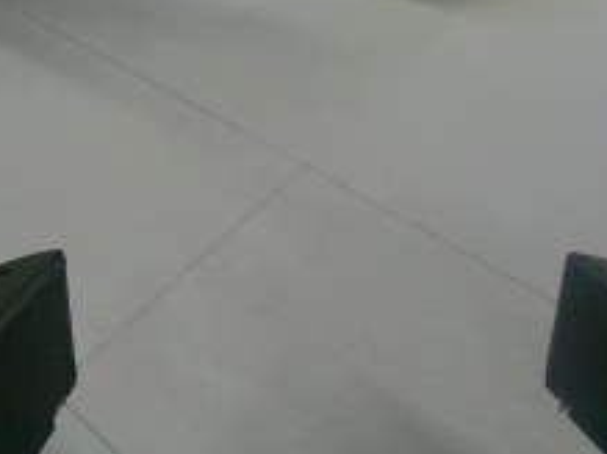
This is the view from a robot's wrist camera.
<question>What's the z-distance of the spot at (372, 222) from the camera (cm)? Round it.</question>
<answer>17 centimeters</answer>
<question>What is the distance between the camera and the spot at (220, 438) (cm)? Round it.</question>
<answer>13 centimeters</answer>
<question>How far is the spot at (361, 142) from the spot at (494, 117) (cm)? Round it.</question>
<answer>4 centimeters</answer>
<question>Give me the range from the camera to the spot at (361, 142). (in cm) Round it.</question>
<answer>19 centimeters</answer>
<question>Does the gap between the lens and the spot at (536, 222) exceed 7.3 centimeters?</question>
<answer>yes</answer>
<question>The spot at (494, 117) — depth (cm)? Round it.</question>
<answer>19 centimeters</answer>
